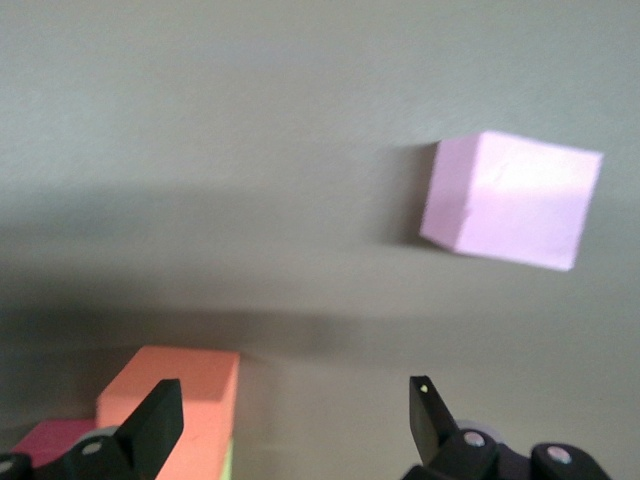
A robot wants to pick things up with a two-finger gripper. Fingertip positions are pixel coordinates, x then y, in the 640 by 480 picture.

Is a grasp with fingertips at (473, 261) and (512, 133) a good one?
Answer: Yes

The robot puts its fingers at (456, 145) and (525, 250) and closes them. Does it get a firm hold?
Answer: No

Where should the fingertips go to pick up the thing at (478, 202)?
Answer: [[487, 275], [512, 119]]

